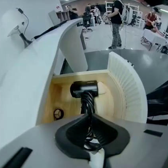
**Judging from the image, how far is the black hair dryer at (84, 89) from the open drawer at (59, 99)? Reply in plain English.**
~15.9 centimeters

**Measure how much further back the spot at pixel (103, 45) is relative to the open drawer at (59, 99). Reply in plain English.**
About 145.2 centimeters further away.

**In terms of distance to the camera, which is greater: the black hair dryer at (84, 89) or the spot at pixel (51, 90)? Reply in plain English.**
The spot at pixel (51, 90) is the more distant one.

